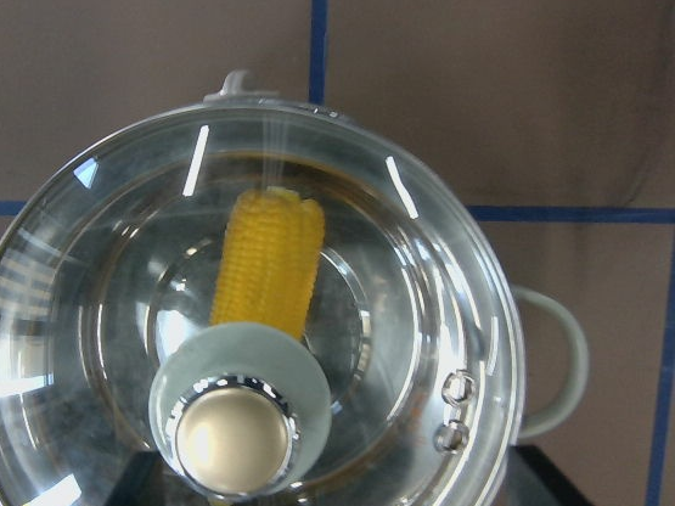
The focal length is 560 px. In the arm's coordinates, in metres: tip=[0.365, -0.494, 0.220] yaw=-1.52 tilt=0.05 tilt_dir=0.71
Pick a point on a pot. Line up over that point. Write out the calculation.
Pot: pixel (360, 422)
Spot straight below the gripper: (326, 402)
Error right in the picture ≈ 0.023 m
Error up in the picture ≈ -0.050 m
Picture right, in the arm's axes = (cos(yaw), sin(yaw)) = (cos(-1.52), sin(-1.52)) = (0.051, -0.999)
Picture up, in the arm's axes = (-sin(yaw), cos(yaw)) = (0.999, 0.051)
Move = error right · picture right + error up · picture up = 0.023 · (0.051, -0.999) + (-0.050) · (0.999, 0.051) = (-0.049, -0.026) m
Goal = tip + move = (0.365, -0.494) + (-0.049, -0.026) = (0.316, -0.520) m
Length of the move = √((-0.049)² + (-0.026)²) = 0.055 m
Lined up to begin with (within 0.02 m)? 0.055 ≥ 0.02, so no
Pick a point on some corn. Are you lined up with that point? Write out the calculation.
Corn: pixel (274, 240)
Spot straight below the gripper: (326, 402)
Error right in the picture ≈ -0.022 m
Error up in the picture ≈ 0.059 m
Picture right, in the arm's axes = (cos(yaw), sin(yaw)) = (cos(-1.52), sin(-1.52)) = (0.051, -0.999)
Picture up, in the arm's axes = (-sin(yaw), cos(yaw)) = (0.999, 0.051)
Move = error right · picture right + error up · picture up = -0.022 · (0.051, -0.999) + 0.059 · (0.999, 0.051) = (0.058, 0.025) m
Goal = tip + move = (0.365, -0.494) + (0.058, 0.025) = (0.423, -0.469) m
Length of the move = √(0.058² + 0.025²) = 0.063 m
Lined up (within 0.02 m)? 0.063 ≥ 0.02, so no
